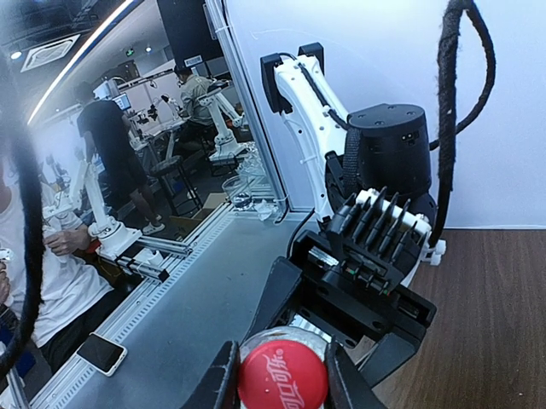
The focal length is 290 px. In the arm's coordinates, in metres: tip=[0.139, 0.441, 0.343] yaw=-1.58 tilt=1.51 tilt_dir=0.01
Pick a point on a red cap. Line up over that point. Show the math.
Red cap: pixel (283, 375)
Spot straight below the gripper: (282, 357)
Error right in the picture ≈ 0.002 m
Error up in the picture ≈ -0.011 m
Picture right, in the arm's axes = (cos(yaw), sin(yaw)) = (cos(-1.58), sin(-1.58)) = (-0.009, -1.000)
Picture up, in the arm's axes = (-sin(yaw), cos(yaw)) = (1.000, -0.009)
Move = error right × picture right + error up × picture up = 0.002 × (-0.009, -1.000) + (-0.011) × (1.000, -0.009) = (-0.011, -0.002) m
Target = tip + move = (0.139, 0.441) + (-0.011, -0.002) = (0.128, 0.439) m
Distance to move = √((-0.011)² + (-0.002)²) = 0.011 m
Lined up before the move (within 0.02 m)? 0.011 < 0.02, so yes
